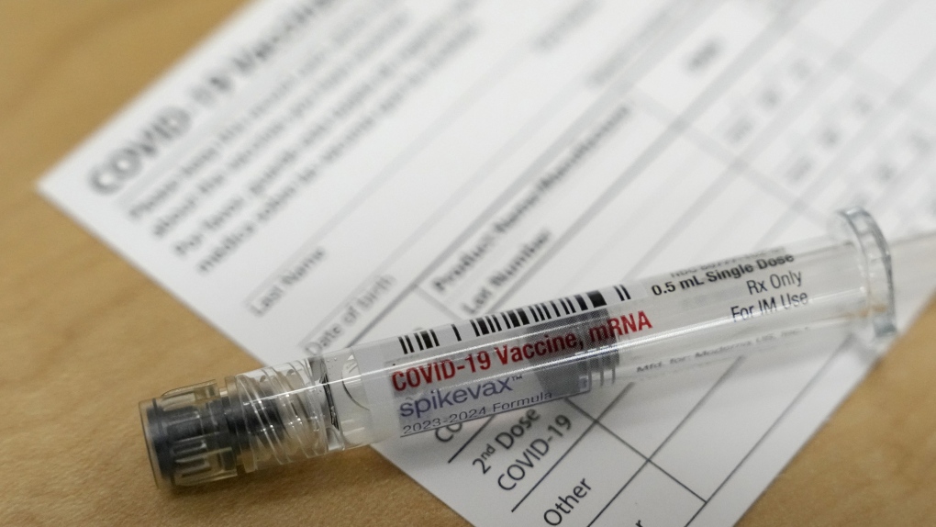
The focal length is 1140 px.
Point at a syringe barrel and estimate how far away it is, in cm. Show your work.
Position in the image: (528, 354)
Endpoints: (151, 444), (887, 271)
Apparent size = sqrt((887 - 151)^2 + (444 - 271)^2) = 756 px
Real size ≈ 7.1 cm
Distance = focal length * real size / apparent size = 1140 * 7.1 / 756 = 10.7 cm
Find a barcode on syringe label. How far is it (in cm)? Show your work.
Position in the image: (511, 319)
Endpoints: (401, 345), (629, 291)
Apparent size = sqrt((629 - 401)^2 + (345 - 291)^2) = 234 px
Real size ≈ 2.2 cm
Distance = focal length * real size / apparent size = 1140 * 2.2 / 234 = 10.7 cm
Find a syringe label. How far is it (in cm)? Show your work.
Position in the image: (580, 341)
Endpoints: (371, 394), (846, 278)
Apparent size = sqrt((846 - 371)^2 + (394 - 278)^2) = 489 px
Real size ≈ 4.6 cm
Distance = focal length * real size / apparent size = 1140 * 4.6 / 489 = 10.7 cm
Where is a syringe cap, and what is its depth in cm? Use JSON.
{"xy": [189, 436], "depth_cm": 10.3}
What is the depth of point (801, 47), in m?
0.133
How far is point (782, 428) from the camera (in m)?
0.113
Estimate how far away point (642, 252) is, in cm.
12.0
